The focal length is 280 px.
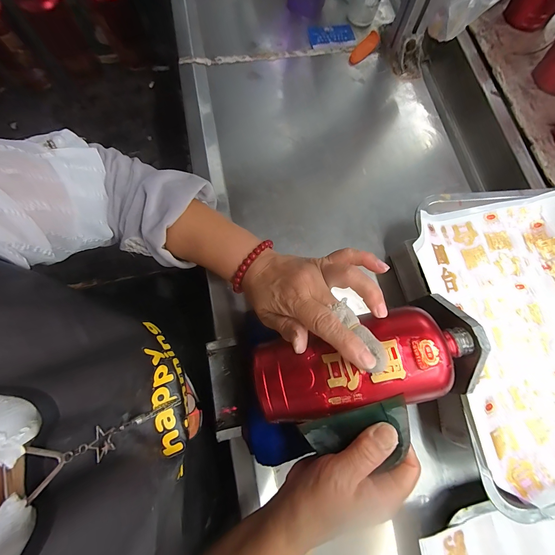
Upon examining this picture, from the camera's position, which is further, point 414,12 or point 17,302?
point 414,12

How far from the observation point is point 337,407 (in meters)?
0.234

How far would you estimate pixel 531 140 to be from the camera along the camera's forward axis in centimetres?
43.0

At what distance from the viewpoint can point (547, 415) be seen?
304mm

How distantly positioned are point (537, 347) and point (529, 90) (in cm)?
43.1

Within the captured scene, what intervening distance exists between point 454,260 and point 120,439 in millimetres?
391

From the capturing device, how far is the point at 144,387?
22.6cm

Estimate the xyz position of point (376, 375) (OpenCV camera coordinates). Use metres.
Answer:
(0.078, 0.077, 0.221)

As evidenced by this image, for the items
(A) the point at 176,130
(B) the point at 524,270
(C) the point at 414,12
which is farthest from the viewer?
(A) the point at 176,130

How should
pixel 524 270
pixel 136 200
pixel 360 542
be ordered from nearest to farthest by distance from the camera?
1. pixel 136 200
2. pixel 360 542
3. pixel 524 270

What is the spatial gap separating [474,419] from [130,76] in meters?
0.932

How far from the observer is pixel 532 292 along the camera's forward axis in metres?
0.344

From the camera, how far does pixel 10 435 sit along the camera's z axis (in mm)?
151

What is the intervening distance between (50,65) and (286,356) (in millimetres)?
862

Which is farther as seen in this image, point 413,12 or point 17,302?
point 413,12

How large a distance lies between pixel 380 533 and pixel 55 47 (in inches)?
41.06

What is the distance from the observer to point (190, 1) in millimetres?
535

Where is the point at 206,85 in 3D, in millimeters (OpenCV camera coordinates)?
(-120, -326, 475)

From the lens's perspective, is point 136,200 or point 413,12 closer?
point 136,200

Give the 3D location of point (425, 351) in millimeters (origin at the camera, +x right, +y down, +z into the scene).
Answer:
(116, 58, 219)

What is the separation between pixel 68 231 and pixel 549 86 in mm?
721

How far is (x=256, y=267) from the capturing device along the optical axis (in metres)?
0.282

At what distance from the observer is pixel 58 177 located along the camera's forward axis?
0.243 metres
